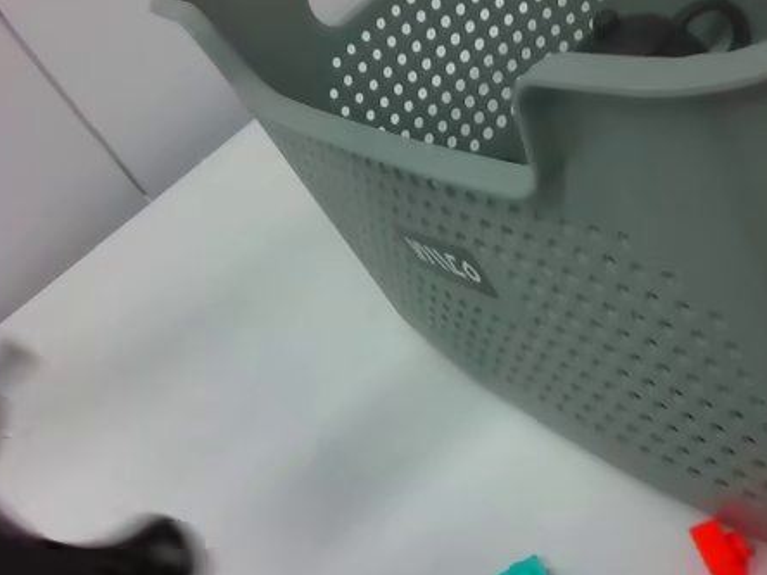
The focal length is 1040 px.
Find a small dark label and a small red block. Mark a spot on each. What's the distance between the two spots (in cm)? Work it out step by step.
Small dark label: pixel (444, 258), depth ≈ 35.1 cm
Small red block: pixel (724, 549), depth ≈ 33.0 cm
Difference in the image plane ≈ 12.8 cm
Depth difference = 35.1 − 33.0 = 2.1 cm
Total distance = √(difference in the image plane² + depth difference²) = √(12.8² + 2.1²) = 13.0 cm
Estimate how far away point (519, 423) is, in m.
0.436
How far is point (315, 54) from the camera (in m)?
0.488
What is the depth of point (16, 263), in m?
0.829
